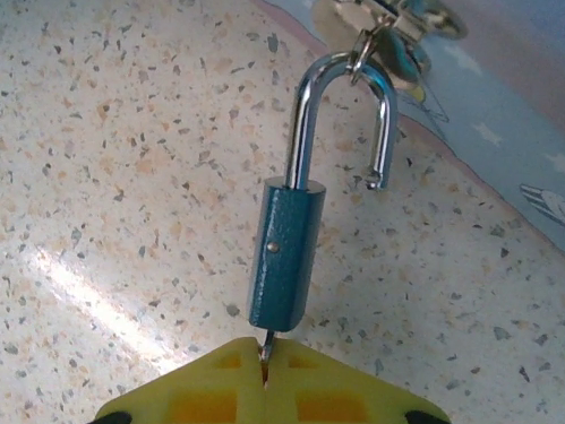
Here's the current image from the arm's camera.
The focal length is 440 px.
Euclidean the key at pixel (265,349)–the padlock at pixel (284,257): 21 millimeters
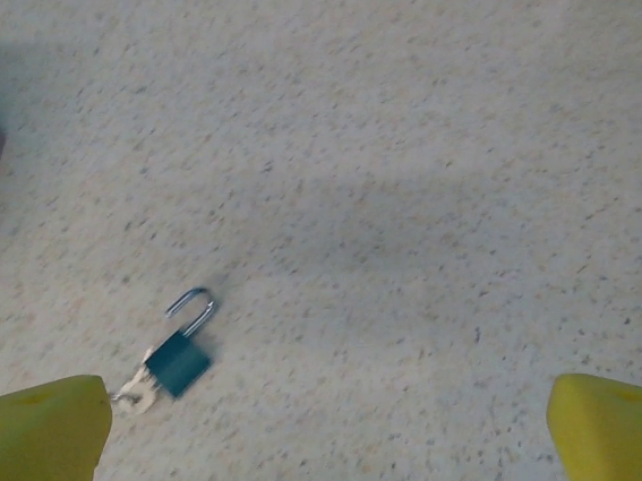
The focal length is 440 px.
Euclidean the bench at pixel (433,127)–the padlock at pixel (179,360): 205 millimeters
